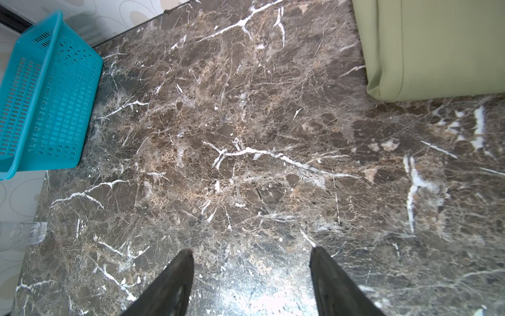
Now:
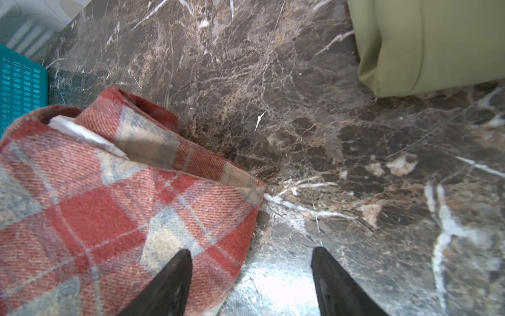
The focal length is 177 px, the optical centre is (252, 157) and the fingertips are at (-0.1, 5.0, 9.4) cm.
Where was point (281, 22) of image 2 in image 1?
[318, 54]
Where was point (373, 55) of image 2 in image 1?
[377, 79]
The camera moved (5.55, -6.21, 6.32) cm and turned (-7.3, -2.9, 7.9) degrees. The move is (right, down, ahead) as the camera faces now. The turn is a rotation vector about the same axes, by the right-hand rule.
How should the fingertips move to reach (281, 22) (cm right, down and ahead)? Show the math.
Match in image 1: (318, 54)
Lens distortion: small
Corrected for the turn = (318, 54) rotated by (7.3, 2.9, -7.9) degrees = (317, 9)
Disparity in x = 317 - 281 = 36 px
Pixels from centre = 317 - 252 = 65 px
Depth = (focal length * move right - pixels from centre * move ahead) / disparity = (177 * 5.55 - 65 * 6.32) / 36 = (982.35 - 410.8) / 36 = 571.55 / 36 = 15.9 cm
Right of the camera ~ 2.6 cm
Down from the camera ~ -11.3 cm
Offset = (right, down, depth) - fingertips = (2.6, -11.3, 15.9) - (-0.1, 5.0, 9.4) = (2.7, -16.3, 6.5) cm
If I closed now, would that point be between the fingertips? no
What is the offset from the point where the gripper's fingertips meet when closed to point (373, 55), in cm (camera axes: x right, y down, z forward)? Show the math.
Match in image 1: (377, 79)
Lens distortion: small, but non-square pixels can throw off triangulation
Depth by eye ~ 11.2 cm
Right of the camera ~ 7.7 cm
Down from the camera ~ -6.0 cm
Offset = (right, down, depth) - fingertips = (7.7, -6.0, 11.2) - (-0.1, 5.0, 9.4) = (7.8, -11.0, 1.8) cm
If I closed now, would that point be between the fingertips? no
